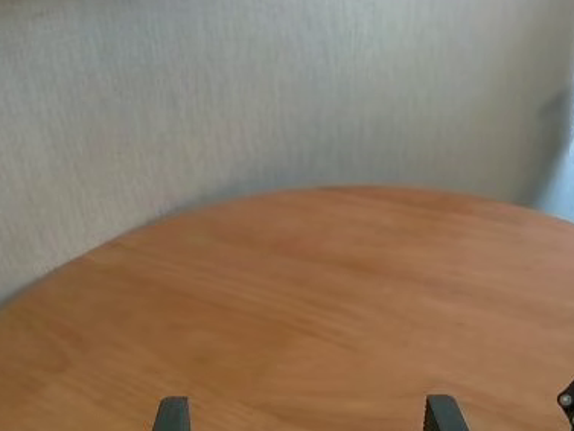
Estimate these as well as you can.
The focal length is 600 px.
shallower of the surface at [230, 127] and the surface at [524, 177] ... The surface at [230, 127].
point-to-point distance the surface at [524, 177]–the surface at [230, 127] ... 79.6 centimetres.
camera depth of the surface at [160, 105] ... 56.9 centimetres.
